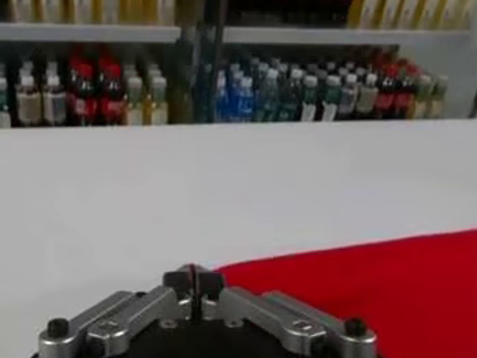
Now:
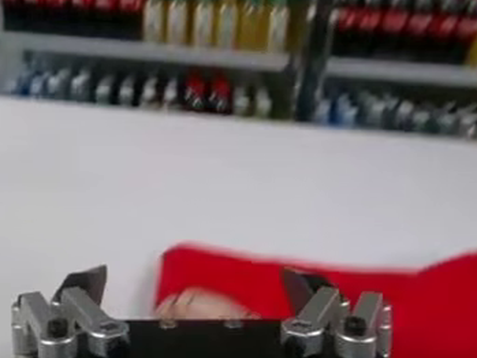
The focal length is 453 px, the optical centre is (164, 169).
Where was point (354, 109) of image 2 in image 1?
[249, 80]
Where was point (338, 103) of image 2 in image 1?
[232, 71]
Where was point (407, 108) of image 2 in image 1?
[298, 72]
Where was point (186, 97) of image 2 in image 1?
[72, 81]
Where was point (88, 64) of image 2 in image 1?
out of view
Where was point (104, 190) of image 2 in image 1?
[46, 290]
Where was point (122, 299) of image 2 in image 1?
out of view
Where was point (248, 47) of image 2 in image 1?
[135, 19]
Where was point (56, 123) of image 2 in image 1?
out of view
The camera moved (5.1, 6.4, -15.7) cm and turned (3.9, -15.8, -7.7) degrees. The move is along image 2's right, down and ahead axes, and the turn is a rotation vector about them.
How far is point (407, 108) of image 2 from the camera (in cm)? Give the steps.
Same point in image 1: (298, 72)
Lens distortion: small
With the camera's turn undone = (298, 72) rotated by (-3.9, 15.8, 7.7) degrees = (459, 123)
Shift in x = 459 - 407 = 52 px
Pixels from centre = 459 - 164 = 295 px
Depth = (focal length * move right - pixels from centre * move ahead) / shift = (453 * 5.1 - 295 * (-15.7)) / 52 = (2310.3 - (-4631.5)) / 52 = 6941.8 / 52 = 133.5 cm
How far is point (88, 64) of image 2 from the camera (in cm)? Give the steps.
Same point in image 1: out of view, so can't triangulate
Depth: about 156.7 cm
